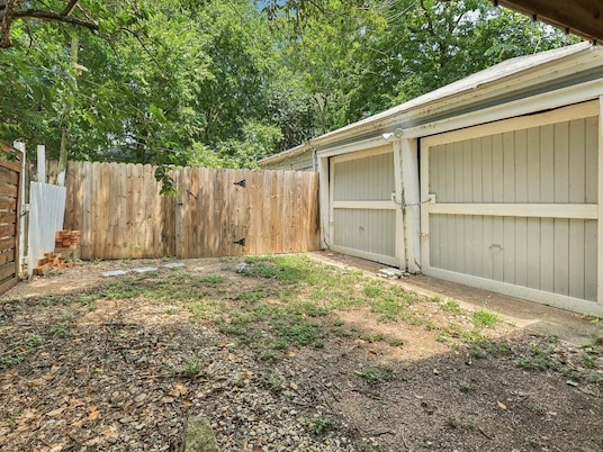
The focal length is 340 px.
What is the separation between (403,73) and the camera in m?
11.7

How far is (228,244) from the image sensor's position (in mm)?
6190

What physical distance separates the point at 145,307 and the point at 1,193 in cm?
189

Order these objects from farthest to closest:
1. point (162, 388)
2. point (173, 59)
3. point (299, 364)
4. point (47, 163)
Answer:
point (173, 59)
point (47, 163)
point (299, 364)
point (162, 388)

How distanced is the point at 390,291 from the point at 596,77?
8.57 ft

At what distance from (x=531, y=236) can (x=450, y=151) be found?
1.43m

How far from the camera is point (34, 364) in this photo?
6.39 feet

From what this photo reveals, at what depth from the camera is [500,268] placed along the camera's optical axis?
3.84 m

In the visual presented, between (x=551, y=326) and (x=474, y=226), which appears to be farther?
(x=474, y=226)

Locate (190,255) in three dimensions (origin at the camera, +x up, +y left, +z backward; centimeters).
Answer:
(-53, 198, -590)

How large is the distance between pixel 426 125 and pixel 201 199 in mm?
3817

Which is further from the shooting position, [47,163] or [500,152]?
[47,163]

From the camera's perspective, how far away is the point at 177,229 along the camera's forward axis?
19.1ft

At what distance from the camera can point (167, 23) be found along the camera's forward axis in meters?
8.90

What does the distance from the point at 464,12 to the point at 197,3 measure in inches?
391

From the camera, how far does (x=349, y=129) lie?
19.4 feet

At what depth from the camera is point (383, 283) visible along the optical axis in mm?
4261

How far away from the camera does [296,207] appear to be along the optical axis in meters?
6.79

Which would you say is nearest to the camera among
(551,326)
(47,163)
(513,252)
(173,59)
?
(551,326)

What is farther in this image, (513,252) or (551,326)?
(513,252)

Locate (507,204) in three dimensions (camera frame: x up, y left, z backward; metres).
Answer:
(0.23, -2.18, -3.69)

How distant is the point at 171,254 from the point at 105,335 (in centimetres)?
359

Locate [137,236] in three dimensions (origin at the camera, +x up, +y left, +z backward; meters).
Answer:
(-0.18, 2.81, -5.65)
